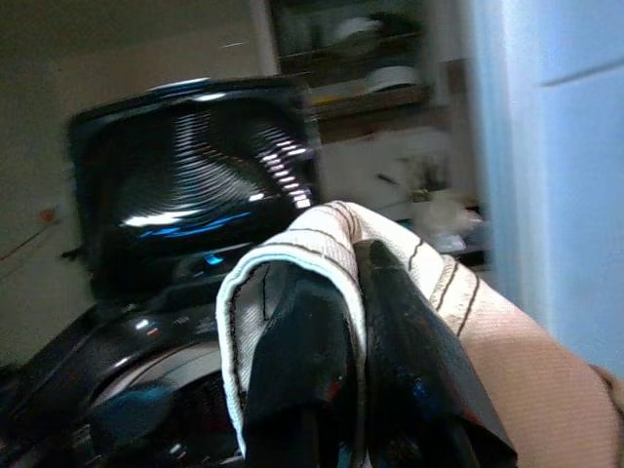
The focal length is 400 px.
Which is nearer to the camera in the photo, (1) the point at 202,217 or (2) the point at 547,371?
(2) the point at 547,371

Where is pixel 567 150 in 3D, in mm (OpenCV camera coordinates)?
(180, -55, 273)

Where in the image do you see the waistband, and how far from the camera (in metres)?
(292,257), 0.071 metres

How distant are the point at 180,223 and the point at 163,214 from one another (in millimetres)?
33

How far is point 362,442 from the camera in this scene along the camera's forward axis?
0.203 ft

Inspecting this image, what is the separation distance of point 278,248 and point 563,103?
28.3cm

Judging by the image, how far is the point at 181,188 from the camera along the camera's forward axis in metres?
0.679

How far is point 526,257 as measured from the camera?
31.4cm

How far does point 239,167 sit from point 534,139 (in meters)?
0.493

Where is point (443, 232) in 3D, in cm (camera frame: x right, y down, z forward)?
(40.4, 1.0, 119.8)

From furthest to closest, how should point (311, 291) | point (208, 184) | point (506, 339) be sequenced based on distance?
point (208, 184)
point (506, 339)
point (311, 291)

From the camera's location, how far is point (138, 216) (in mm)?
676

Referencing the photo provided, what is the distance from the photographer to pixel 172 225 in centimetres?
68.4

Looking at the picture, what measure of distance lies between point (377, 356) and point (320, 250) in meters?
0.022

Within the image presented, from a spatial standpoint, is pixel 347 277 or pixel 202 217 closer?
pixel 347 277

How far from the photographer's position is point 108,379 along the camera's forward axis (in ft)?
1.850

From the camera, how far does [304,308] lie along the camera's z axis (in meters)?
0.064

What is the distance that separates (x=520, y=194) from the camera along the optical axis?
0.314m
